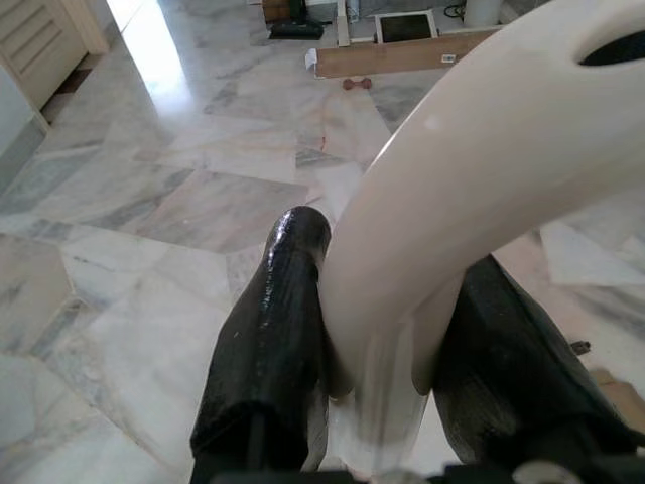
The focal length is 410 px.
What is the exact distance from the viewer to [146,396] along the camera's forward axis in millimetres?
810

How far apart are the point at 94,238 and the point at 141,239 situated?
0.463 ft

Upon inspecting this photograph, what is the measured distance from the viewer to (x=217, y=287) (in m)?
0.956

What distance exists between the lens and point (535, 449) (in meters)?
0.078

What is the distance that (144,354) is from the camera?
865 mm

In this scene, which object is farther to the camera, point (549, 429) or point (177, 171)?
point (177, 171)

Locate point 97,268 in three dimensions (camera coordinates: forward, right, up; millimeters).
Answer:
(1032, -577, -81)

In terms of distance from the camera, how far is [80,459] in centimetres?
75.7

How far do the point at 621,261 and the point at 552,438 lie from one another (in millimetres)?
1038

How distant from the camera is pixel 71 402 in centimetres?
81.8

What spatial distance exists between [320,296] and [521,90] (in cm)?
4.9

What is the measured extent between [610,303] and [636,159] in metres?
0.972

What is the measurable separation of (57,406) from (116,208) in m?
0.567

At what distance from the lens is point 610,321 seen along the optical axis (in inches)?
32.54

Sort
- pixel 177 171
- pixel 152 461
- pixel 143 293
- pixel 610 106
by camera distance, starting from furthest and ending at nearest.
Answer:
pixel 177 171 → pixel 143 293 → pixel 152 461 → pixel 610 106

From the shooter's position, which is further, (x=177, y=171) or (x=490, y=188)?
(x=177, y=171)

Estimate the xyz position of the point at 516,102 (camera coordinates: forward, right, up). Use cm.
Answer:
(6.9, 3.3, 2.3)

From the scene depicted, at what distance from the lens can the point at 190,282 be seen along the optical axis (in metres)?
0.974

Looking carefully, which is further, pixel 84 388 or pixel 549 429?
pixel 84 388

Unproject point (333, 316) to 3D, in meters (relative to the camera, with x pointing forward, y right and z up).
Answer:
(0.065, 0.002, -0.013)

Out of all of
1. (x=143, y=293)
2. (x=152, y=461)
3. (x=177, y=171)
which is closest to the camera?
(x=152, y=461)

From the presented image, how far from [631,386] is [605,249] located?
318 mm

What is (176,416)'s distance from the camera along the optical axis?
0.781 meters
